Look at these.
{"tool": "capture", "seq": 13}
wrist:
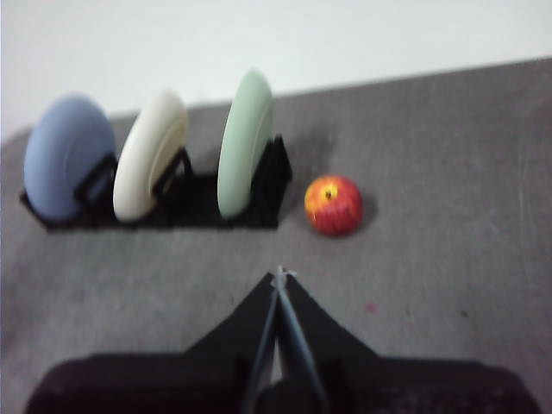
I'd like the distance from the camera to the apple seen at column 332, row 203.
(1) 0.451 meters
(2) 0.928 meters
1
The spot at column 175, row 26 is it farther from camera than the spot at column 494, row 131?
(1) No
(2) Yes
2
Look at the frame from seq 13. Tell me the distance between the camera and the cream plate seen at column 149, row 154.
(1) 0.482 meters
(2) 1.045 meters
1
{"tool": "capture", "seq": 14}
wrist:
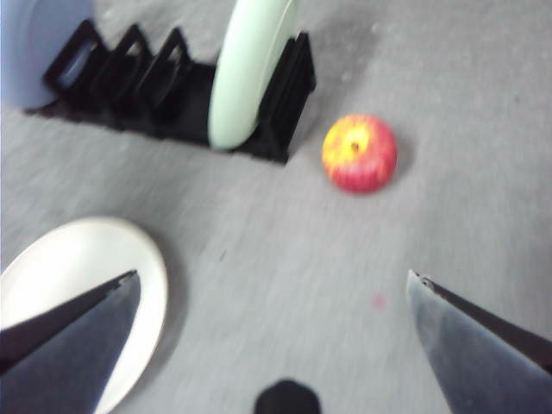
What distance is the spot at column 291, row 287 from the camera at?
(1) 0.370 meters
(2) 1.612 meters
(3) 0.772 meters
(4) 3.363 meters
1
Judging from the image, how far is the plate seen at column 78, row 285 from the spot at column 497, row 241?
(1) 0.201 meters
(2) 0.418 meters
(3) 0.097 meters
2
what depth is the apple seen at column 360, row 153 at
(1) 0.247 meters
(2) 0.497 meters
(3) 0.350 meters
3
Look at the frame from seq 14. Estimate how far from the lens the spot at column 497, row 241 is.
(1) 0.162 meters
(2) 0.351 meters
2
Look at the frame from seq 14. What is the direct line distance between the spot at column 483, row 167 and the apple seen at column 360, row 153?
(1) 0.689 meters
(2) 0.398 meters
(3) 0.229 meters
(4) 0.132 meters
4
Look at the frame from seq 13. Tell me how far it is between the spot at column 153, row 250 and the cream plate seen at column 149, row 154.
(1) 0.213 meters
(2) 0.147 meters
2
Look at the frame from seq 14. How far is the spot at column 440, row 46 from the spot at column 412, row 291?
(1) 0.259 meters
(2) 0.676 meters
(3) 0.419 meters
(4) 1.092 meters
3
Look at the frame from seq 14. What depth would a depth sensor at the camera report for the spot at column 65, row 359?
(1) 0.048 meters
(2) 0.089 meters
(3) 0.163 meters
2
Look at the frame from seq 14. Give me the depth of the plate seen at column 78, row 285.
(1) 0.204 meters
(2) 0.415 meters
2
